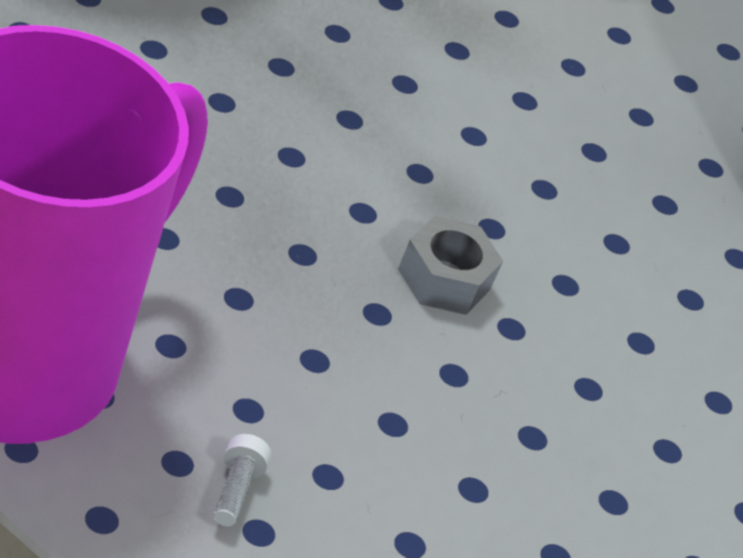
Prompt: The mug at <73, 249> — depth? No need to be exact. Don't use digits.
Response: sixty-nine centimetres

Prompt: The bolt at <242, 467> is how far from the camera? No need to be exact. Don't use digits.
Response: seventy-six centimetres

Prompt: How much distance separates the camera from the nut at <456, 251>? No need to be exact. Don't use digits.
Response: eighty-seven centimetres

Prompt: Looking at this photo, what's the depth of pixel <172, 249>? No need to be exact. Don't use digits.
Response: eighty-three centimetres

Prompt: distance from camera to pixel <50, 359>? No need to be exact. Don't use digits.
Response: seventy-two centimetres

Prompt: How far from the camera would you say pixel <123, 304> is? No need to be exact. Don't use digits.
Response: seventy-three centimetres

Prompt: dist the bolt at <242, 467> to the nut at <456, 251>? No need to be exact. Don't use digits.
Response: fifteen centimetres

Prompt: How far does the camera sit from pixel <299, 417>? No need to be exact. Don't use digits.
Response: seventy-nine centimetres

